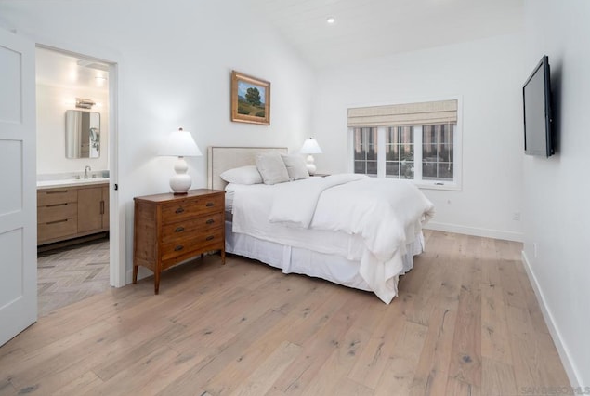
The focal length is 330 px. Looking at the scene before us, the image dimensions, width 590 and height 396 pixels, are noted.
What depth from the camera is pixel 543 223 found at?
2488 mm

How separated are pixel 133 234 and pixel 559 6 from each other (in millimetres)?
3570

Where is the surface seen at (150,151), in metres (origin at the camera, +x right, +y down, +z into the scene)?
(-1.39, -0.44, 3.17)

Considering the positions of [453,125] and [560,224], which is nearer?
[560,224]

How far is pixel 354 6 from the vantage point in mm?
4152

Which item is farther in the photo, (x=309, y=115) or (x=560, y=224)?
(x=309, y=115)

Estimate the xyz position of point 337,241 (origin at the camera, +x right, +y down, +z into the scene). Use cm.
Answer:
(38, 38, 288)

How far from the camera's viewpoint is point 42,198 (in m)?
3.79

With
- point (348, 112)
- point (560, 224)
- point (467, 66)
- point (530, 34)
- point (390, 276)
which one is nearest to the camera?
point (560, 224)

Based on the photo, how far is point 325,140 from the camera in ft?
19.5

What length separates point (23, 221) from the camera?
2.10 metres

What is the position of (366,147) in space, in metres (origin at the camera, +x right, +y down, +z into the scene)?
(1.24, -0.87, 5.67)

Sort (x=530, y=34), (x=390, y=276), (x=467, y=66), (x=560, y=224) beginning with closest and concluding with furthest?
1. (x=560, y=224)
2. (x=390, y=276)
3. (x=530, y=34)
4. (x=467, y=66)

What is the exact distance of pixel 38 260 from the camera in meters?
3.58

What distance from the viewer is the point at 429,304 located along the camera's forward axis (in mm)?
2560

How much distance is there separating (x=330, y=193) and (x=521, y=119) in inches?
117

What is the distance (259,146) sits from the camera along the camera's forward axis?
4.70 metres

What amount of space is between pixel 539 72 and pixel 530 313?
1.69 m

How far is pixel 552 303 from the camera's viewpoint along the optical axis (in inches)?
84.4

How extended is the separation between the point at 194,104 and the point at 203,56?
56 cm

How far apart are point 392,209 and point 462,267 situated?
1.35m

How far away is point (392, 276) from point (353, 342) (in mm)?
701
